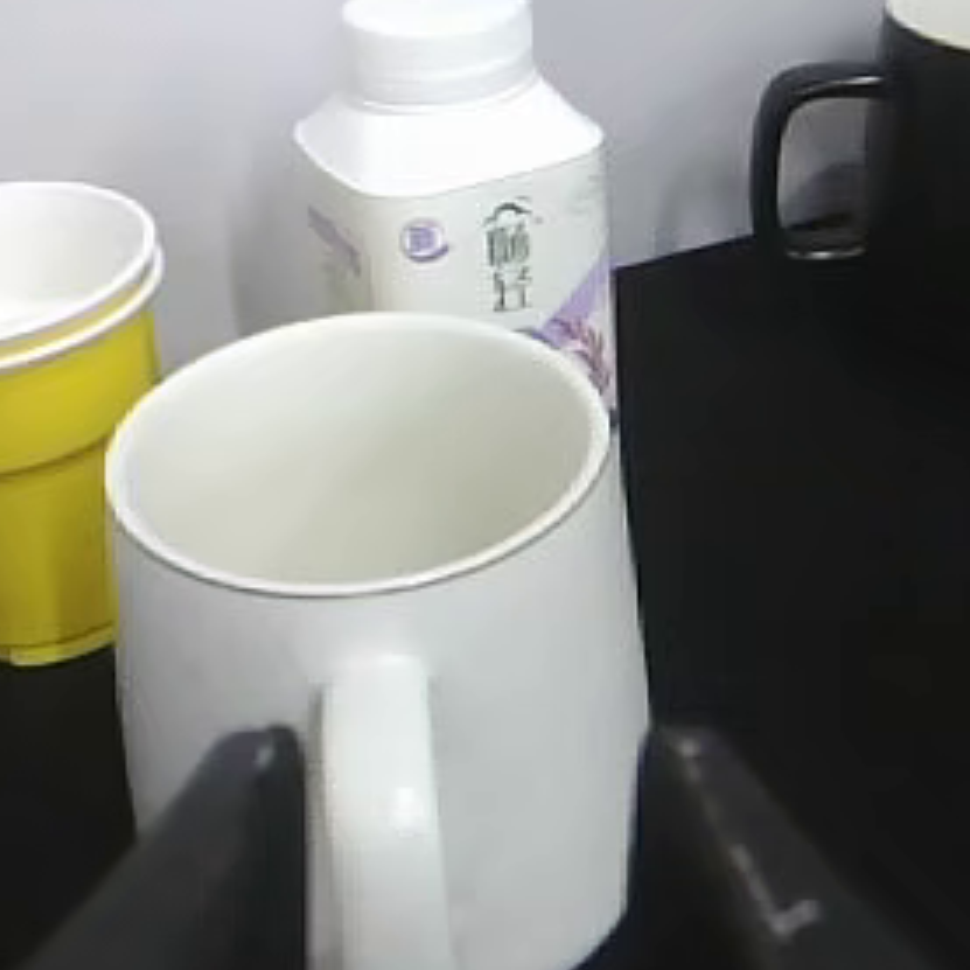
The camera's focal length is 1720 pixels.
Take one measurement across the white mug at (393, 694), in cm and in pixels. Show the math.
Physical size ≈ 8.2 cm
Opposite edges: (123, 726), (641, 666)
Apparent size = sqrt((641 - 123)^2 + (726 - 666)^2) = 521 px
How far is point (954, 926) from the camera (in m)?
0.283
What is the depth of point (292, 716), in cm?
24.3
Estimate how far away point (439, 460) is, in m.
0.303
